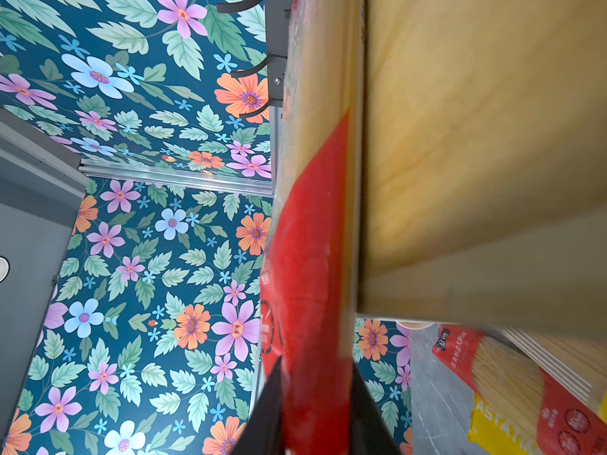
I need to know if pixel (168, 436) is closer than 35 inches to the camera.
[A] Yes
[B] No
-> [A] Yes
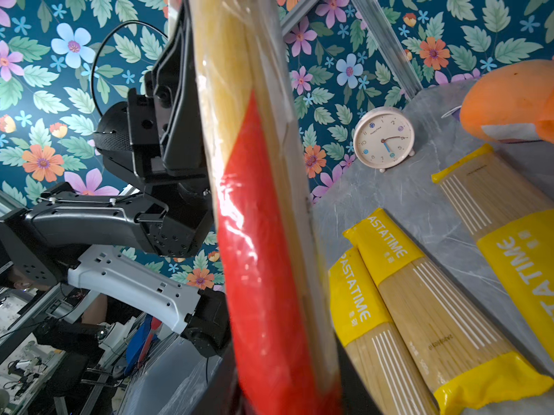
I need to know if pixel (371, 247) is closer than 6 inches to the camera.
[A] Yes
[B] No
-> [B] No
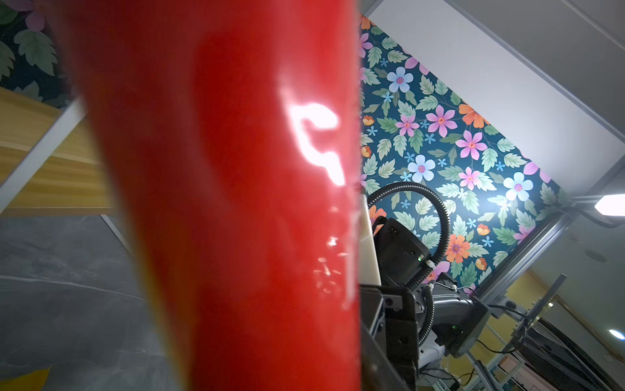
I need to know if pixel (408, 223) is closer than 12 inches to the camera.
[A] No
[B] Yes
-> [A] No
